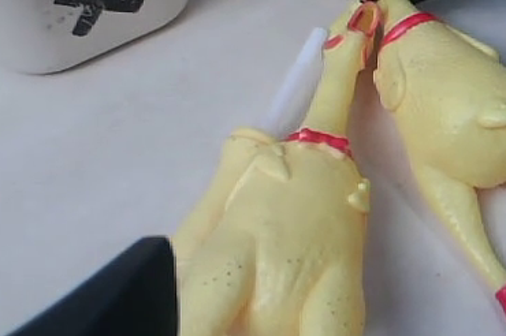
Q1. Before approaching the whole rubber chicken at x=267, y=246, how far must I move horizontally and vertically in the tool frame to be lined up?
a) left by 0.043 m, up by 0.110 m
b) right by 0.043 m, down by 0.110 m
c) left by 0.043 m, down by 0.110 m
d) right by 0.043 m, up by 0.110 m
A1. c

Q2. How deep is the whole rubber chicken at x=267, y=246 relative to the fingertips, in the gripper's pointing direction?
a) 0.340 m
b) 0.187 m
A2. b

